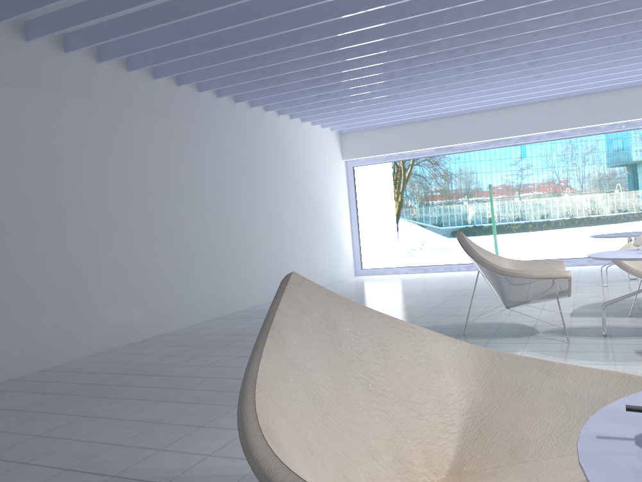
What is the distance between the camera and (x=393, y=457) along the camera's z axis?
130 centimetres

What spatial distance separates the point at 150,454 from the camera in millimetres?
2331

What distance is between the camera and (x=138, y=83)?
5.36 meters

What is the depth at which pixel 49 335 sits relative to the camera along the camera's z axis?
4303mm

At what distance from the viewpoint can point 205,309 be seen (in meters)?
6.03

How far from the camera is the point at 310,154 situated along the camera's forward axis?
8.59 m

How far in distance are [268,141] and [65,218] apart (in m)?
3.45

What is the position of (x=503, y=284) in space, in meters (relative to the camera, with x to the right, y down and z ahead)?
(1.20, 0.28, 3.75)

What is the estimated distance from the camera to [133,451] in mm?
2385

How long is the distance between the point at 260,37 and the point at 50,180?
200 centimetres

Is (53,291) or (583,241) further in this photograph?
(583,241)

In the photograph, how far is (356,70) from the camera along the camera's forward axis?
20.2 feet

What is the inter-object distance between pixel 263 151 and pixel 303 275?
1.88m

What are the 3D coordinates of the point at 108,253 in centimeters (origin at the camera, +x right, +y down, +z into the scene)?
(-182, 10, 488)

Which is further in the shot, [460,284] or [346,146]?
[346,146]

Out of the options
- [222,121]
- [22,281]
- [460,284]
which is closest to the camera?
[22,281]

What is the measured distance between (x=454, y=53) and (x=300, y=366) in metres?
5.11

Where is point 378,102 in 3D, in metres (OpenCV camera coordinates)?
(0.75, -1.83, 7.52)

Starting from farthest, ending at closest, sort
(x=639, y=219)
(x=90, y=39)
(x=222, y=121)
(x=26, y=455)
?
(x=639, y=219) > (x=222, y=121) > (x=90, y=39) > (x=26, y=455)

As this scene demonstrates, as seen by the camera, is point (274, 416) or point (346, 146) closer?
point (274, 416)

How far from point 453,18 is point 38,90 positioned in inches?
131

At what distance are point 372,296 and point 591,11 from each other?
12.2 ft

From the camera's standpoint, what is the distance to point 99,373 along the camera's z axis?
155 inches
